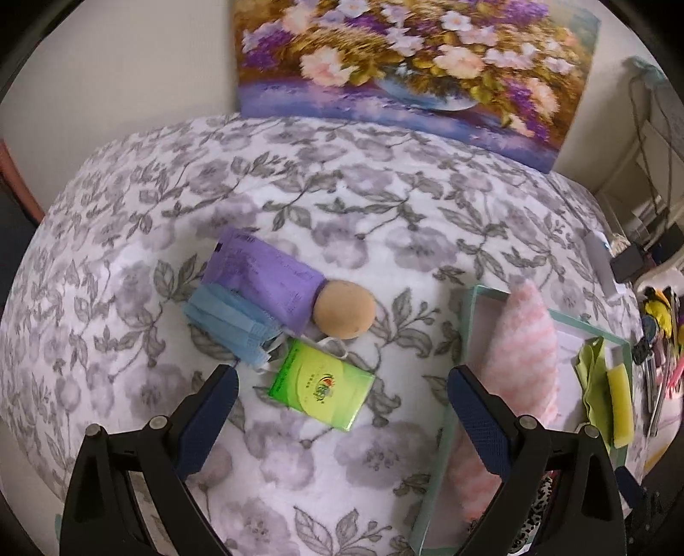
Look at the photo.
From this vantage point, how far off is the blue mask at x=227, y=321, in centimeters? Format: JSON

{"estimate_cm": 18.9}

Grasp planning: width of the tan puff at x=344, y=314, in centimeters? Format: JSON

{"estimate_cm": 5.0}

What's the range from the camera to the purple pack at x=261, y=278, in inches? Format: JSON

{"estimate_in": 7.6}

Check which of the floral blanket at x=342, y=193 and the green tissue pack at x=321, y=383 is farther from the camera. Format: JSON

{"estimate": "floral blanket"}

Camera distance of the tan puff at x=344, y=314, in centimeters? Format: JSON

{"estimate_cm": 20.8}

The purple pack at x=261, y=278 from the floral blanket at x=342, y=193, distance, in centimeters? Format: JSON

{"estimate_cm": 15.3}

